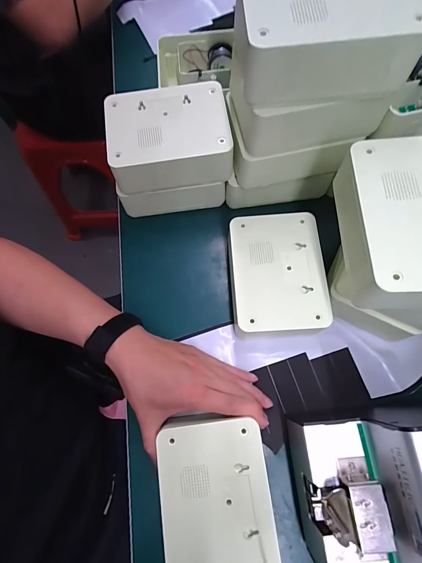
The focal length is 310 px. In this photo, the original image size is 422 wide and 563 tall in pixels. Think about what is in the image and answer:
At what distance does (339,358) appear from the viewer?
37.2 centimetres

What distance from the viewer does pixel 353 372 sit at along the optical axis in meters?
0.366

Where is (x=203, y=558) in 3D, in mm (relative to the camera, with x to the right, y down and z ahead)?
(-7, 248, 282)

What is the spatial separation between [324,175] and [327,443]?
0.975 feet

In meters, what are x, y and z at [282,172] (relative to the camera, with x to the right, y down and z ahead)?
(0.082, -0.127, 0.364)

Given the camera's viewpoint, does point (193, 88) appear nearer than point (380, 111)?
No

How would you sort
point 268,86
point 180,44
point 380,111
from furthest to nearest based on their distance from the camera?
1. point 180,44
2. point 380,111
3. point 268,86

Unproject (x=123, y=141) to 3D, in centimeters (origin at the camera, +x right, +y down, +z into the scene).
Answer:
(-9.6, -15.4, 33.6)

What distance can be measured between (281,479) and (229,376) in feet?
0.414

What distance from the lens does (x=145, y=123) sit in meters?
0.350

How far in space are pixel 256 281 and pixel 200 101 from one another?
21.8 centimetres

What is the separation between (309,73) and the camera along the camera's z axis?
9.85 inches

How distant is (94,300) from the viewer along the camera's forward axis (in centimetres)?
34.4

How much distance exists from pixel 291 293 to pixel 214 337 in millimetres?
112

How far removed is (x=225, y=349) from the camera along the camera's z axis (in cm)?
39.0

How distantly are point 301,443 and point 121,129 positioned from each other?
403mm

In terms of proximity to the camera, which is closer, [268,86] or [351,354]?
[268,86]

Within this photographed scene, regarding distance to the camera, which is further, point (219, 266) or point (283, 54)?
point (219, 266)

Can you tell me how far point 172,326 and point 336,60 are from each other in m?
0.310

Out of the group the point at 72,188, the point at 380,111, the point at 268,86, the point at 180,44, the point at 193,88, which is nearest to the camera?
the point at 268,86

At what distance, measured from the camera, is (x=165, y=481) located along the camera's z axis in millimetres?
296

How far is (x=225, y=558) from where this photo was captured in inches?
11.09

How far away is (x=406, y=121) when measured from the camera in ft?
1.049
